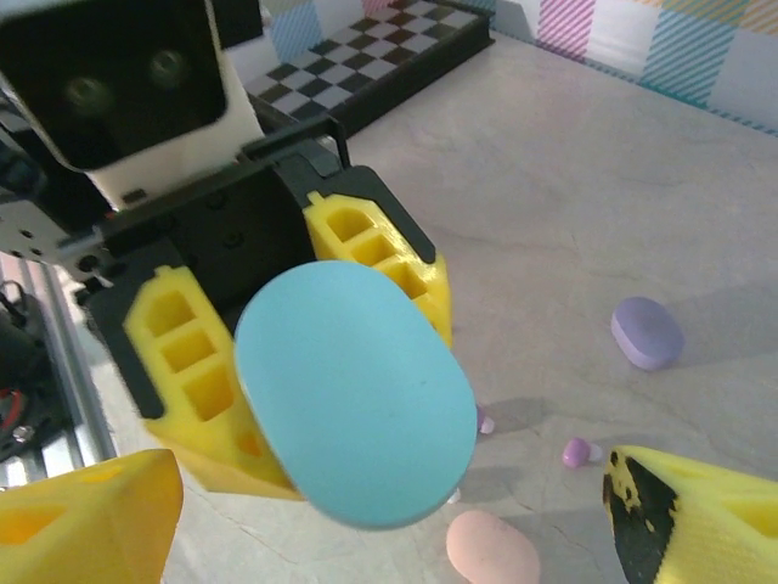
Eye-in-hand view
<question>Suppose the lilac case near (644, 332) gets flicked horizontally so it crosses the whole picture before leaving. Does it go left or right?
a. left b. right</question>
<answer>a.</answer>
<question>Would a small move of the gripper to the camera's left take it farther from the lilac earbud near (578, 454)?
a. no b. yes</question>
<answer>b.</answer>
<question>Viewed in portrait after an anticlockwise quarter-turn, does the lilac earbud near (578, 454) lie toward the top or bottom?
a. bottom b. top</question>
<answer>b.</answer>
